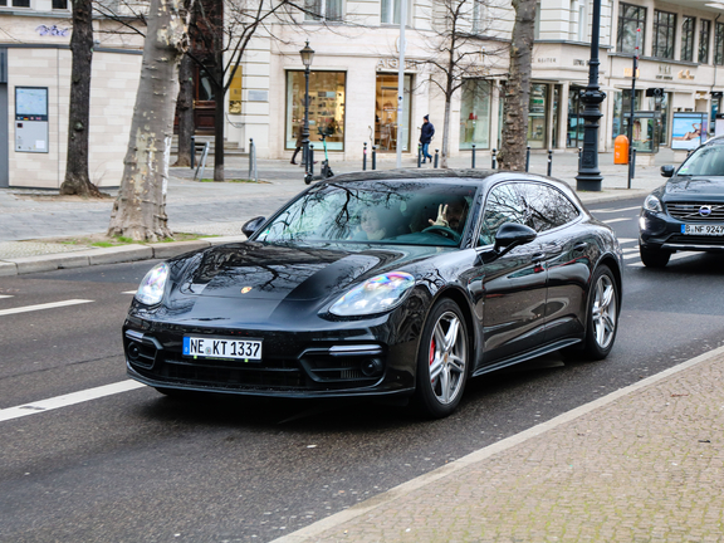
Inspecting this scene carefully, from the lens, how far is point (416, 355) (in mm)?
5742

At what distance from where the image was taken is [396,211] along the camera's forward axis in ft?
22.4

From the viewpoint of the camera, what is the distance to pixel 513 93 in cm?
2653

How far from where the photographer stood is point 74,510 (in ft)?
14.6

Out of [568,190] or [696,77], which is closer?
[568,190]

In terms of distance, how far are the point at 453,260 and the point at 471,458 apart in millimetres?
1679

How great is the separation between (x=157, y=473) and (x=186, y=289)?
1289mm

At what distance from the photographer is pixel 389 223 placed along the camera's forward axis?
674cm

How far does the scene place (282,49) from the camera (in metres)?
42.7

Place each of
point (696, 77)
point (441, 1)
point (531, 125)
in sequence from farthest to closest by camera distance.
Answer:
1. point (696, 77)
2. point (531, 125)
3. point (441, 1)

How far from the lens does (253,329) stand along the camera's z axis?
5.53m

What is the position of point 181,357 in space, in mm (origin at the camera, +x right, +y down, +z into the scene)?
(-957, 457, 5731)

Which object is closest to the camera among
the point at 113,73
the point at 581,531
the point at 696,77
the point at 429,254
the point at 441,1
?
the point at 581,531

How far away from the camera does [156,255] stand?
48.7 feet

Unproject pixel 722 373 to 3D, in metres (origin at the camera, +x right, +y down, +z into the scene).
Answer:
(2.24, 0.64, 6.76)

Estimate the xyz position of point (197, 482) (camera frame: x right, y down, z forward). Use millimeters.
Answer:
(-739, 949, 4871)

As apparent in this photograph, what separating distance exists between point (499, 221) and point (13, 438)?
3.25m

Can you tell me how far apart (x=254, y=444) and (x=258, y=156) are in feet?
125

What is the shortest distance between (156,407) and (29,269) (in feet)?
23.7

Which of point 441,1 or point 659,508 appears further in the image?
point 441,1

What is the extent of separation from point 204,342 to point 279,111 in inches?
1504

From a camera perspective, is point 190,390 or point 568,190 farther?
point 568,190

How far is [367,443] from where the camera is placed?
5559 millimetres
